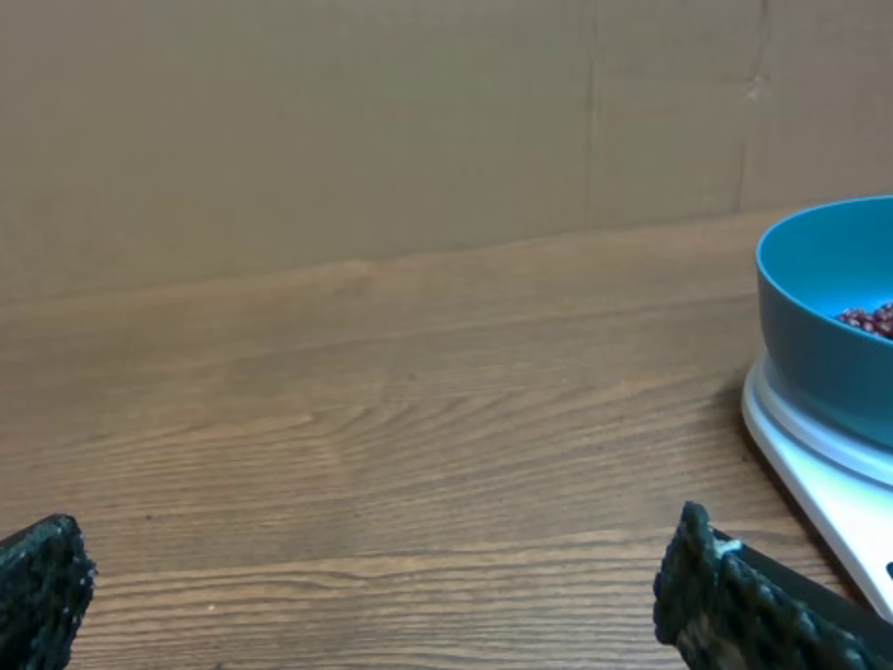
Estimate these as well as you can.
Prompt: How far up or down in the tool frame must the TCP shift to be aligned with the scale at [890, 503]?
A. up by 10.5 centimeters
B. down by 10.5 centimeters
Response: B

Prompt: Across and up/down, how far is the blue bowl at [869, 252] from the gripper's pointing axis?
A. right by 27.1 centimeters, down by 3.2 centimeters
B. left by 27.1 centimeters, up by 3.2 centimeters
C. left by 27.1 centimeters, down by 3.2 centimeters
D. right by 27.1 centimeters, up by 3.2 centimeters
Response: A

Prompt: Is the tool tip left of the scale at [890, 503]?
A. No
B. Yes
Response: B

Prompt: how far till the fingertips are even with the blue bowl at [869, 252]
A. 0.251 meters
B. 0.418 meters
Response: A

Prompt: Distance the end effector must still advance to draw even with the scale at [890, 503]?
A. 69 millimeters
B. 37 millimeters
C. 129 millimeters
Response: C

